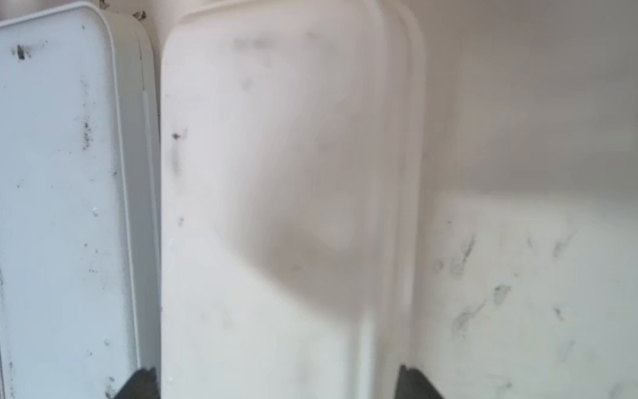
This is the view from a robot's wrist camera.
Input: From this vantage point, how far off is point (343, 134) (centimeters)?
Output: About 10.3cm.
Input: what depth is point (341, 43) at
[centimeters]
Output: About 10.0cm.
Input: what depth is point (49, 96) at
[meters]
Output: About 0.151m.
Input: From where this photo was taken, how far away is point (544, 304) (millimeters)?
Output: About 139mm.
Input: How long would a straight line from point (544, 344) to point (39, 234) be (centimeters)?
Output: About 19.6cm.
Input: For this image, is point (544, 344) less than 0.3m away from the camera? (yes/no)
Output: Yes.
